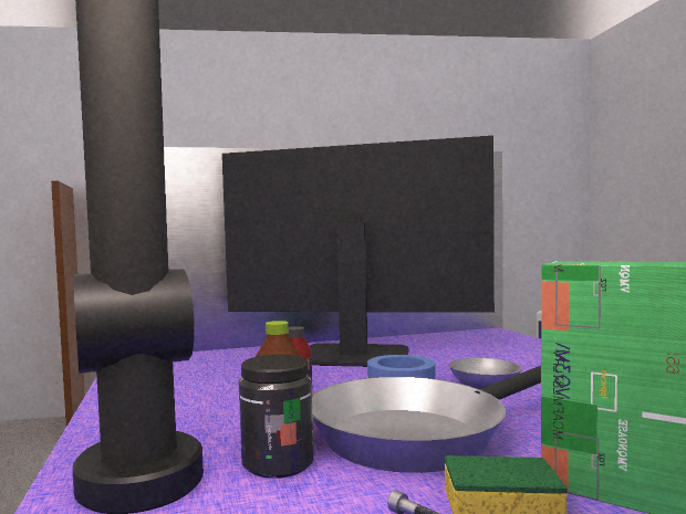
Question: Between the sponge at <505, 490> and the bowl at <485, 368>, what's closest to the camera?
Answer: The sponge.

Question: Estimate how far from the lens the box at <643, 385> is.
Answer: Approx. 47.1 cm.

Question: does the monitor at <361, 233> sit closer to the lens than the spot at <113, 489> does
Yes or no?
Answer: No.

